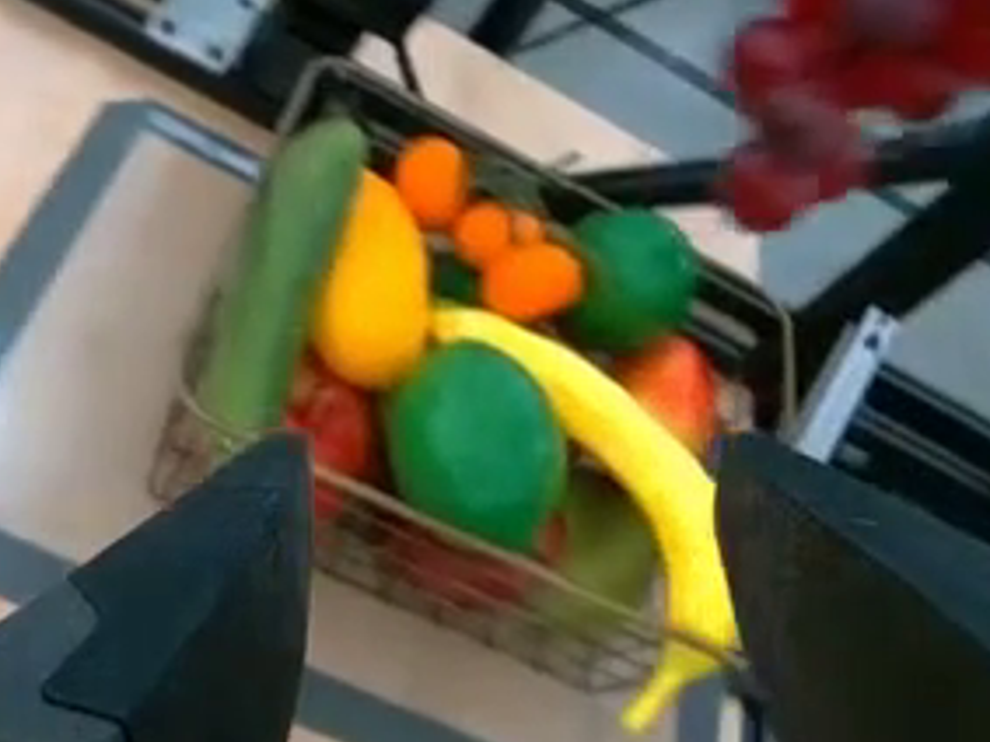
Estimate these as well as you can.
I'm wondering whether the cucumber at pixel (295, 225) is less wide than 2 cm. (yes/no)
No

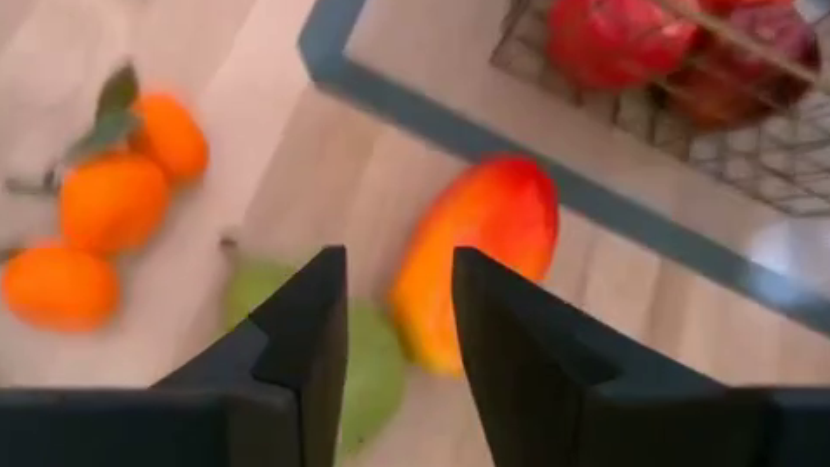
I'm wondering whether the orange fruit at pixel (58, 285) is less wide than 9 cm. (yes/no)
Yes

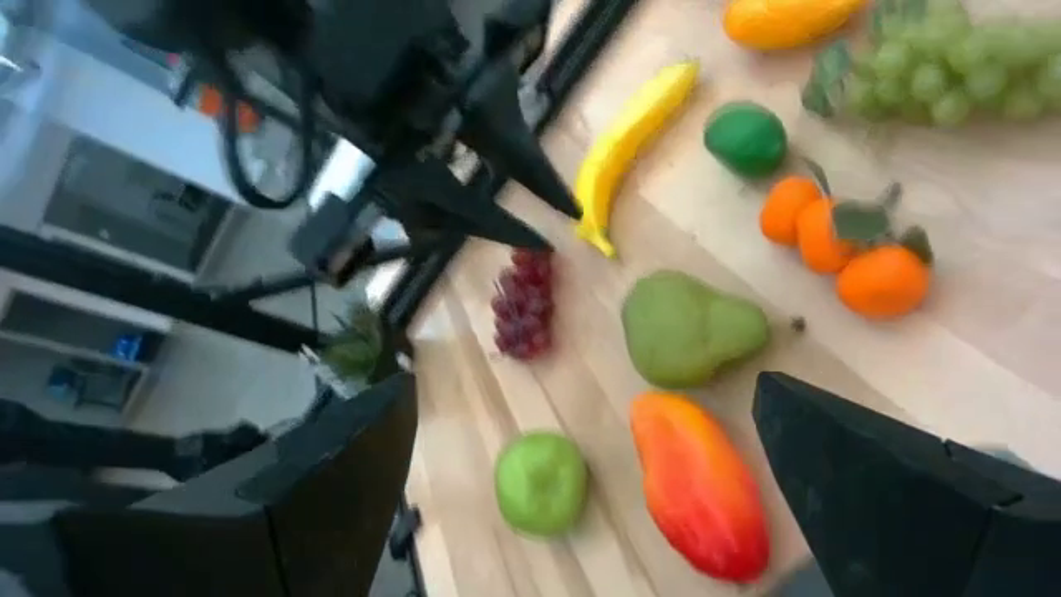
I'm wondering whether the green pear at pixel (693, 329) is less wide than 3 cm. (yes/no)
No

